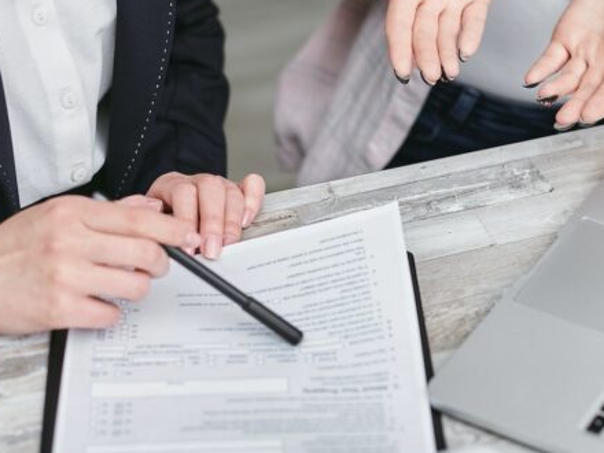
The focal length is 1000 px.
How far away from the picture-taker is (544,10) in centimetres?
121

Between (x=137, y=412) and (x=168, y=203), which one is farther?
(x=168, y=203)

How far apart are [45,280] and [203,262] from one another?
0.43 feet

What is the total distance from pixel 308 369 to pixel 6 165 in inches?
17.3

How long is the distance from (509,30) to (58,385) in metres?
0.75

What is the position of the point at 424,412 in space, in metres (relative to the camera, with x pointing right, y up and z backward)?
(0.08, -0.13, -0.68)

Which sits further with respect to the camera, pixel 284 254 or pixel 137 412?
pixel 284 254

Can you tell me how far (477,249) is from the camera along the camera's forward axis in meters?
0.83

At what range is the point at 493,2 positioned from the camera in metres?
1.23

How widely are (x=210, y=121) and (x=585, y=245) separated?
23.3 inches

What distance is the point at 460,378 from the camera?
689mm

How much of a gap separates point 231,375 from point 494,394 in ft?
0.61

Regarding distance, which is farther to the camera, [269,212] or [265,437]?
[269,212]

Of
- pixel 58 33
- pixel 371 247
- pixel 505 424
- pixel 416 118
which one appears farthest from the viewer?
pixel 416 118

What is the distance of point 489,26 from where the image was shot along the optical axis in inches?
48.8

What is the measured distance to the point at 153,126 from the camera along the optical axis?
3.78 feet

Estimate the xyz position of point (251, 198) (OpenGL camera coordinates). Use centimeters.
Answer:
(-4, 2, -88)

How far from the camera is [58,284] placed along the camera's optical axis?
75cm

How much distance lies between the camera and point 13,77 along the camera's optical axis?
3.36 feet

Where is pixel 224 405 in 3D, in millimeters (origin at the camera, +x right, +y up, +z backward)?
(-53, -123, -691)

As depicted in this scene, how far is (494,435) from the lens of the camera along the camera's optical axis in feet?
2.19

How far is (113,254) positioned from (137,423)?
134 mm

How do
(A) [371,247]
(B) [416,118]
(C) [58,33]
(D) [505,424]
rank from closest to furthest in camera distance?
(D) [505,424]
(A) [371,247]
(C) [58,33]
(B) [416,118]
